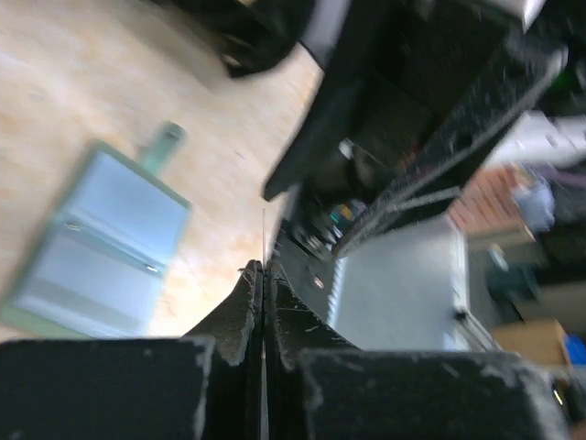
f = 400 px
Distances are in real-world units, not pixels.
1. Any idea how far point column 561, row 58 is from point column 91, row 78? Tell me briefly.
Roughly 335 millimeters in a straight line.
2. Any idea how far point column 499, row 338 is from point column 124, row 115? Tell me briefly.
Roughly 3901 millimeters in a straight line.
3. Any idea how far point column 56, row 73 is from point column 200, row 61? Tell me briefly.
Roughly 175 millimeters in a straight line.
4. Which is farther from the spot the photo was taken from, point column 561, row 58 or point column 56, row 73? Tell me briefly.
Point column 56, row 73 is further.
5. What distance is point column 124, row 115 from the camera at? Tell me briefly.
Roughly 349 millimeters.
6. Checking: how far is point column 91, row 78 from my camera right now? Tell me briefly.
Point column 91, row 78 sits about 332 millimeters away.
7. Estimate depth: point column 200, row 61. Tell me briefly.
Approximately 446 millimeters.
